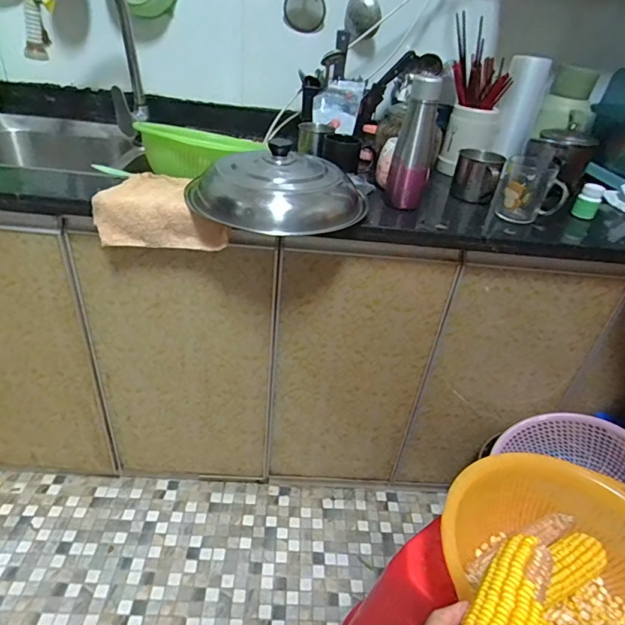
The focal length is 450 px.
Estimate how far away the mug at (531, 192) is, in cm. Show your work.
Edge pixels: (494, 196), (568, 196)
Real size ≈ 13.9 cm
Size in pixels = 568 − 494 = 74 px
Depth = focal length × real size / size in pixels = 450 × 13.9 / 74 = 84.5 cm
